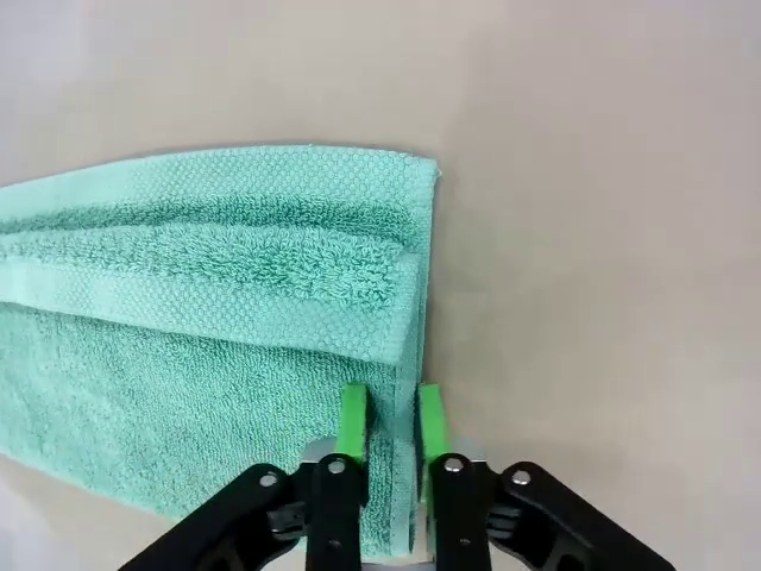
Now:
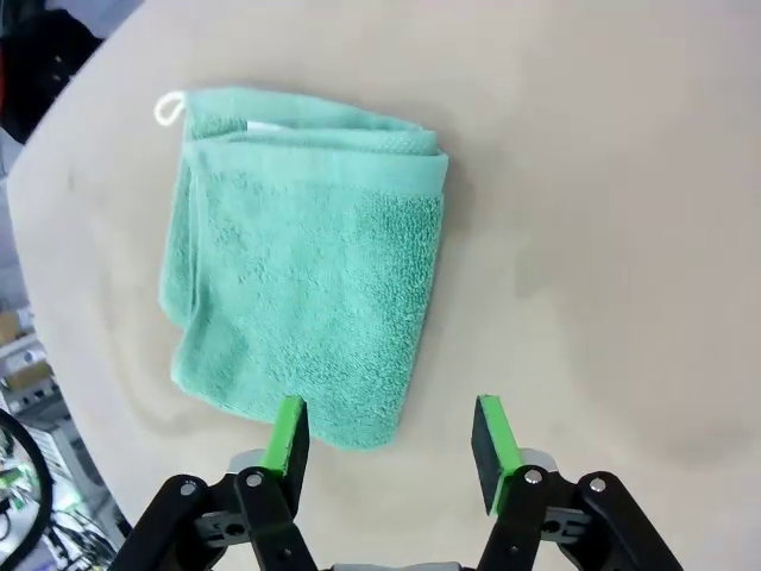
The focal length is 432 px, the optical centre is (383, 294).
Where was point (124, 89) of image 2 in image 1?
out of view
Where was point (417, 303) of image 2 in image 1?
moved
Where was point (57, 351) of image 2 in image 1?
out of view
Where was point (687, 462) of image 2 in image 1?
out of view
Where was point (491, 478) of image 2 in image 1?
on the gripper
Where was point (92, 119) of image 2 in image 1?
out of view
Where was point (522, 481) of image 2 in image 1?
on the gripper
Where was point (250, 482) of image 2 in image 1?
on the gripper
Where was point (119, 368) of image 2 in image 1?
out of view
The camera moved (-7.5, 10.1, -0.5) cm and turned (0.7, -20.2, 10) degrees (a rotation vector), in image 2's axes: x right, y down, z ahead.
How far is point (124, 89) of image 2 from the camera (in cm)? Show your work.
In image 1: out of view, so can't triangulate
Depth ~ 28.9 cm
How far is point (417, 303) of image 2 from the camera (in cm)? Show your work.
In image 1: it moved, so can't triangulate
Depth ~ 21.3 cm
